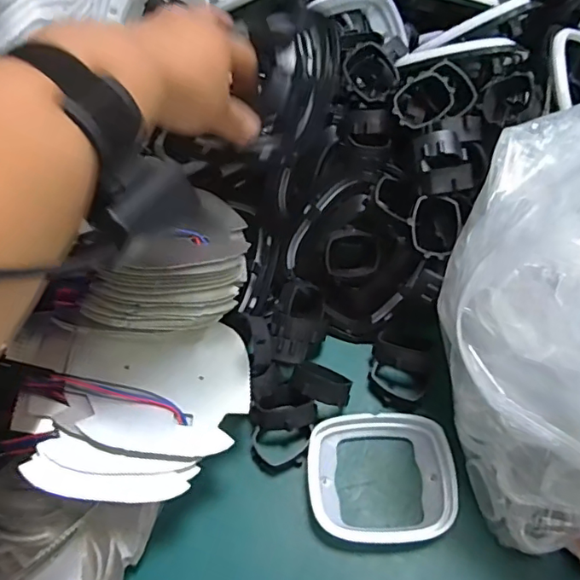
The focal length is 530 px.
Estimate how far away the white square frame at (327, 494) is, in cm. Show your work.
Endpoints: (306, 479), (457, 479)
Actual size: about 11.2 cm
Apparent size = 457 - 306 = 151 px
Distance from the camera = focal length * actual size / apparent size = 530 * 11.2 / 151 = 39.3 cm
